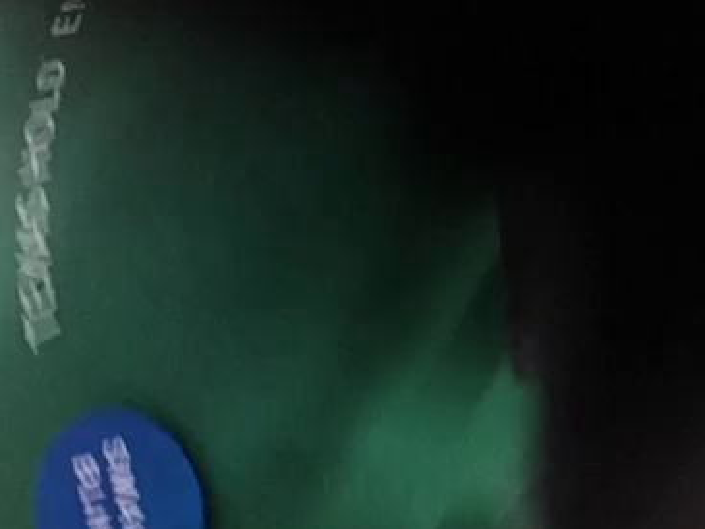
Query: If I'm looking through this camera, how far away is pixel (259, 466)?
a. 14 centimeters
b. 5 centimeters
c. 8 centimeters
Result: a
Query: What's the distance from my viewpoint to pixel (338, 109)?
a. 16 centimeters
b. 33 centimeters
Result: a
Query: Is pixel (348, 443) less than 6 centimeters away from where the picture was taken?
a. Yes
b. No
Result: b
Query: Pixel (72, 190) and pixel (244, 338): which one is nearer to the camera?
a. pixel (244, 338)
b. pixel (72, 190)
Result: a
Query: From pixel (244, 338), how far is pixel (478, 174)?
a. 14 centimeters
b. 7 centimeters
c. 29 centimeters
Result: b
